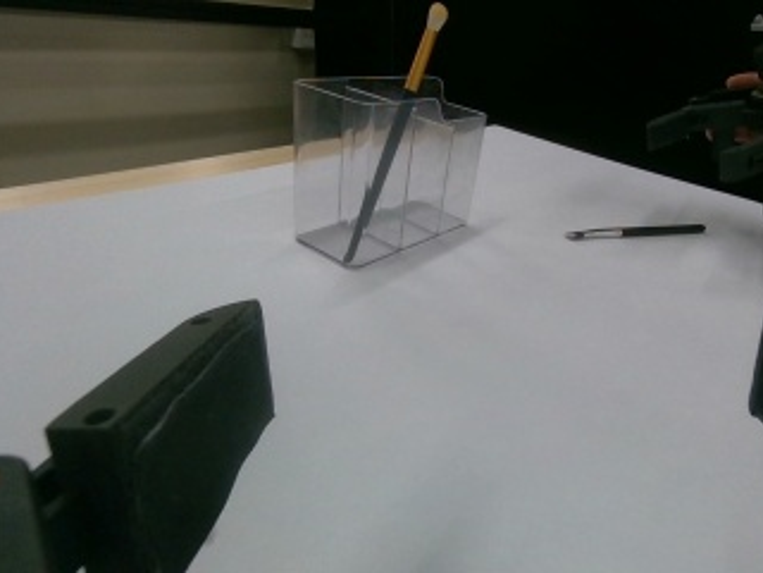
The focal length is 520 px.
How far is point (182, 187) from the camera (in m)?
0.38
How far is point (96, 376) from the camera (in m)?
0.21
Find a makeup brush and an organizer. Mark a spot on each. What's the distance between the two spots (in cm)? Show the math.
Makeup brush: pixel (392, 149), depth ≈ 30.1 cm
Organizer: pixel (351, 111), depth ≈ 27.9 cm
Difference across the image ≈ 2.4 cm
Depth difference = 30.1 − 27.9 = 2.2 cm
Total distance = √(difference across the image² + depth difference²) = √(2.4² + 2.2²) = 3.3 cm
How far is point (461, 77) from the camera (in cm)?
142.8
